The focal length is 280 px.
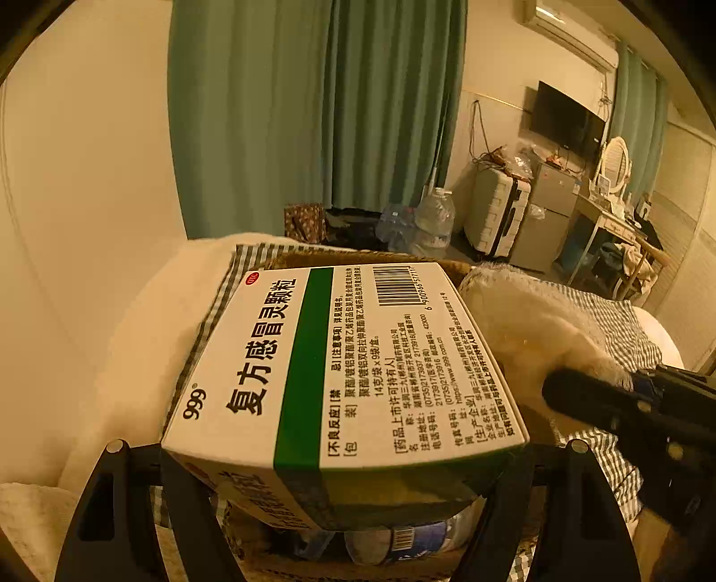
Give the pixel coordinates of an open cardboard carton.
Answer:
(358,259)

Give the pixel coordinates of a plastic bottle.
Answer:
[402, 541]

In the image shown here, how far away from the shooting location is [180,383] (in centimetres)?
29.7

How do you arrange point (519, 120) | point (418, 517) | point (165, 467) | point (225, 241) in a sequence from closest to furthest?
point (165, 467)
point (418, 517)
point (225, 241)
point (519, 120)

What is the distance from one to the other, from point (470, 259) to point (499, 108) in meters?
1.154

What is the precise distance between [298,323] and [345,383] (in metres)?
0.028

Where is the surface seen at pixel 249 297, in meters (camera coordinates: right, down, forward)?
(-0.037, -0.003, 0.100)

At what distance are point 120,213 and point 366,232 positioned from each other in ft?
5.054

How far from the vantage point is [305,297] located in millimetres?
99

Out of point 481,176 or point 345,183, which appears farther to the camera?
point 345,183

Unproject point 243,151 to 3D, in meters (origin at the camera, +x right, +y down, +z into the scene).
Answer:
(-0.330, -0.485, 0.730)

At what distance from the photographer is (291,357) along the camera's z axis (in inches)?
3.05

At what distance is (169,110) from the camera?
16.53 inches

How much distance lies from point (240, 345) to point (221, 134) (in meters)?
0.778

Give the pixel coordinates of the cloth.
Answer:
[528, 322]

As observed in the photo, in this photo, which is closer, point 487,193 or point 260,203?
point 260,203

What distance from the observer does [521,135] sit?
140.6 centimetres

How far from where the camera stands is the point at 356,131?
168.3 centimetres

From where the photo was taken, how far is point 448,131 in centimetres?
154.6

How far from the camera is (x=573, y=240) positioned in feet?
5.343
